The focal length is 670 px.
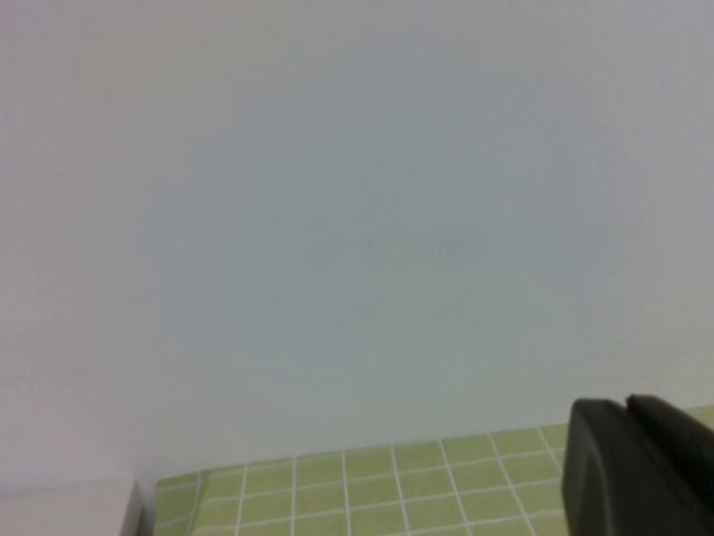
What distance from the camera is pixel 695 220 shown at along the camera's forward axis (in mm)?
595

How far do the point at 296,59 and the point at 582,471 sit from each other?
1.528ft

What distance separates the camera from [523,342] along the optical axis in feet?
2.058

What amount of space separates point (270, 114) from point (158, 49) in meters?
0.094

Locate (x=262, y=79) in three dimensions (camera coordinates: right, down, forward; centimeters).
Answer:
(-6.7, -15.1, 52.4)

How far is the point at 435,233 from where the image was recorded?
58.3 centimetres

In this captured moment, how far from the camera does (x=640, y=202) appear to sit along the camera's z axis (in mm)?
585

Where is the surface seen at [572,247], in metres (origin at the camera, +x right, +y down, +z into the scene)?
(0.196, -0.025, 0.596)

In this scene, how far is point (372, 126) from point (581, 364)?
301 mm

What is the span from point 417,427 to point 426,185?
0.232 metres

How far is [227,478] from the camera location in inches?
24.60

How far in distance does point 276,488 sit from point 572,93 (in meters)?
0.421

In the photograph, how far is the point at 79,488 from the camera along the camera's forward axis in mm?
643

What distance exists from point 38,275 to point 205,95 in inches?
8.29

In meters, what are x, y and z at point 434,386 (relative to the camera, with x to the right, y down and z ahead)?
(0.080, 0.104, 0.634)

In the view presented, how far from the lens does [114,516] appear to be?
60.1 centimetres

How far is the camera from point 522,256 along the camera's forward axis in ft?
1.956

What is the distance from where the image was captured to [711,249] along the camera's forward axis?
606mm
